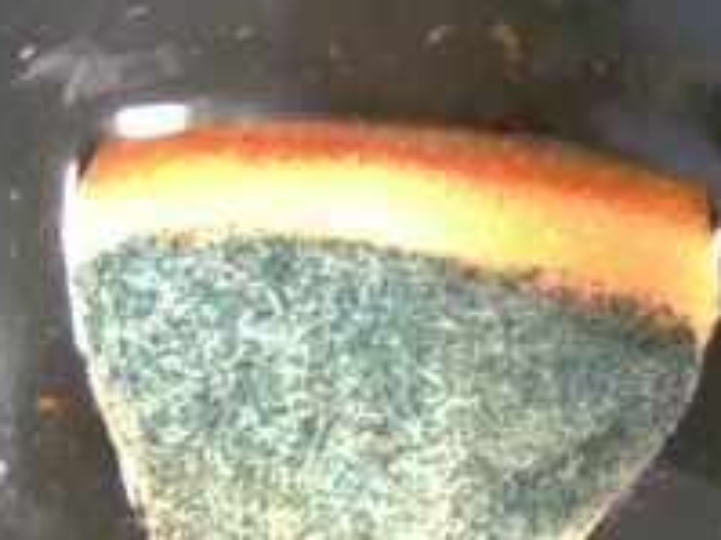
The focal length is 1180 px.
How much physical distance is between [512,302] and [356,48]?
0.104 ft

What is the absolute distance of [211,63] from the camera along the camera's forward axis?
0.11 metres

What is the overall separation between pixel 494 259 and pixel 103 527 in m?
0.06

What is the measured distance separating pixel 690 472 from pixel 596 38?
4.6 cm

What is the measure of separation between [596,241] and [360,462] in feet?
0.08

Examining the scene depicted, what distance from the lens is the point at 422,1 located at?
0.11m

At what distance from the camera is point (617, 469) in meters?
0.10

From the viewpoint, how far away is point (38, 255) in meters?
0.12

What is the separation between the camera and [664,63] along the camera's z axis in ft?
0.36

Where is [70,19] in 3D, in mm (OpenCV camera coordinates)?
(-26, -23, 111)

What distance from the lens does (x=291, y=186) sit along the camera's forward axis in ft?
0.30

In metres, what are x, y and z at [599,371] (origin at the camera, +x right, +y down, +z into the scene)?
(0.019, 0.008, 0.093)

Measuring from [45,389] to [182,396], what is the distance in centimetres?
3.4

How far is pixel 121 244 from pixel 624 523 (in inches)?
2.48

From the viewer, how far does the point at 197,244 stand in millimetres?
93

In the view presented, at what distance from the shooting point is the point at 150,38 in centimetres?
11.1

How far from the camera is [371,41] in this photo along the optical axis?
0.362 ft

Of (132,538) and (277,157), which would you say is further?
(132,538)

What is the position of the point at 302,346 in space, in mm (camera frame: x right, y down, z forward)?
(-4, 6, 92)
